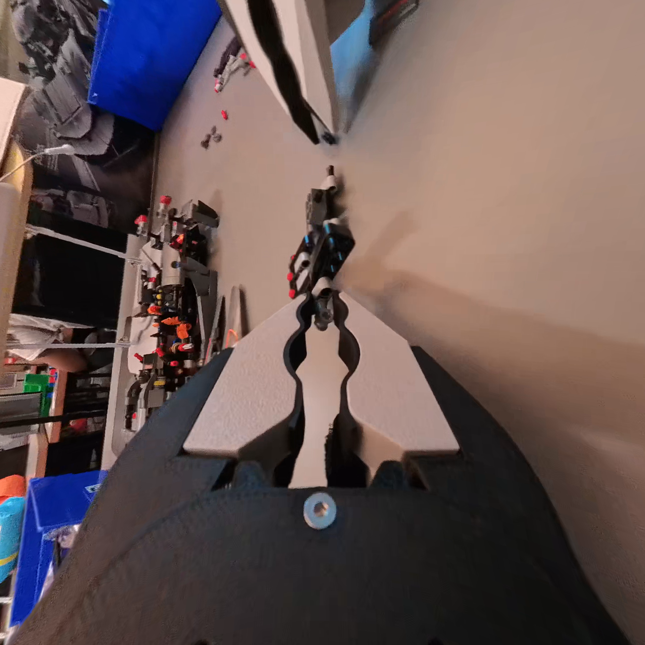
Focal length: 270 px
Taking depth into account, what's the distance between the point at (9,597) and the point at (199,125)?
(a) 313.5 cm (b) 223.5 cm
b
How far is the point at (620,90) from where the picture was taken?
(a) 9.8 cm (b) 15.2 cm (c) 4.0 cm (d) 6.3 cm
a
Which of these two is further from the camera: the point at (570,71), the point at (199,125)?
(a) the point at (199,125) (b) the point at (570,71)
a
What's the distance to the point at (361,1) from the camera position?
(a) 26.4 cm (b) 44.8 cm (c) 9.2 cm (d) 15.6 cm
d
Give me the range from the camera to the point at (502,128).
(a) 12.2 cm (b) 43.8 cm (c) 18.7 cm (d) 28.6 cm
a
How far is the point at (9,597) from where the picture was taken?
(a) 60.2 cm (b) 127.8 cm
b
Tell me if the point at (607,120) is beyond 20 cm from the camera.
(a) No (b) Yes
a
